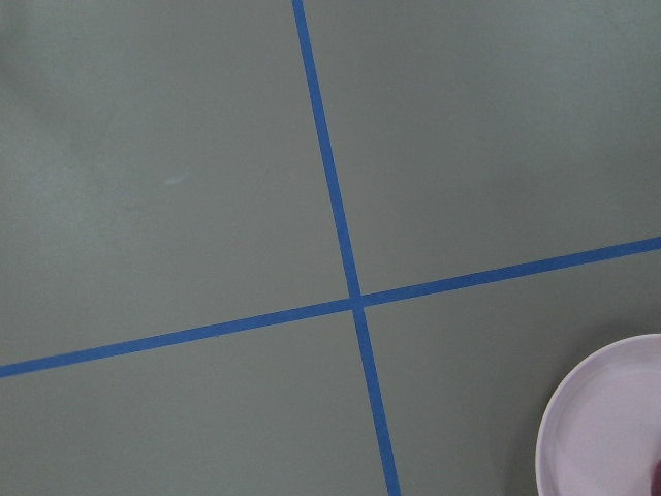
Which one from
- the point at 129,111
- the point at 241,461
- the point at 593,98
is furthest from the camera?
the point at 129,111

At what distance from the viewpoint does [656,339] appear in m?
0.36

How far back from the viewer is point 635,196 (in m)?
0.41

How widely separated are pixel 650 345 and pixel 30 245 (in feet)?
1.77

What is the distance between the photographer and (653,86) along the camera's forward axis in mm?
426

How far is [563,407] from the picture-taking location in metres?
0.37

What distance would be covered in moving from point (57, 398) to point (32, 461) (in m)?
0.06

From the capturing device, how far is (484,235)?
1.360ft

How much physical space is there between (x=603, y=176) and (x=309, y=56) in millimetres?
288

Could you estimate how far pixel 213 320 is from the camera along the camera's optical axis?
42.1 centimetres

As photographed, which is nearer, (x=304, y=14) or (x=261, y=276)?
(x=261, y=276)

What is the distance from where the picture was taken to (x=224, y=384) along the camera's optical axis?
410 mm

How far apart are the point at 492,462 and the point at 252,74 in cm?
40.2

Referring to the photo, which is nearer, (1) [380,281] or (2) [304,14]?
(1) [380,281]

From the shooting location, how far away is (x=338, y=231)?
42.6 cm

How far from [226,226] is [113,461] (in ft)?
0.73

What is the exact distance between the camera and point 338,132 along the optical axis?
443 millimetres

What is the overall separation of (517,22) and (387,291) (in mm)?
282

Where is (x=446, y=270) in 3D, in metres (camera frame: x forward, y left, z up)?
(0.412, -0.100, -0.017)

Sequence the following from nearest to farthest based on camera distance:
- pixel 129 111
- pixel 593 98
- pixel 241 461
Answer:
pixel 241 461 < pixel 593 98 < pixel 129 111

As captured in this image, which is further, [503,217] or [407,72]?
[407,72]

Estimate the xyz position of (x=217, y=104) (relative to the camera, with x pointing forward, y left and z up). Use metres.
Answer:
(0.458, 0.108, 0.139)

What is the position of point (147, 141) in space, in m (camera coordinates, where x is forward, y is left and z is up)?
(0.457, 0.175, 0.104)
